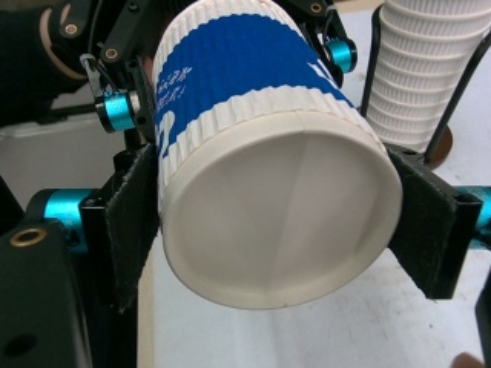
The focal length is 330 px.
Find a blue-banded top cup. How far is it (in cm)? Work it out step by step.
Position in the image: (280, 184)
Edge pixels: (160, 157), (384, 147)
Size in the image = √((384 − 160)² + (157 − 147)²) = 224 px
Real size ≈ 5.4 cm
Distance = focal length × real size / size in the image = 330 × 5.4 / 224 = 8.0 cm
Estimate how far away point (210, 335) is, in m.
0.245
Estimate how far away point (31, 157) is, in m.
1.479
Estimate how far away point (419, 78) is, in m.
0.261
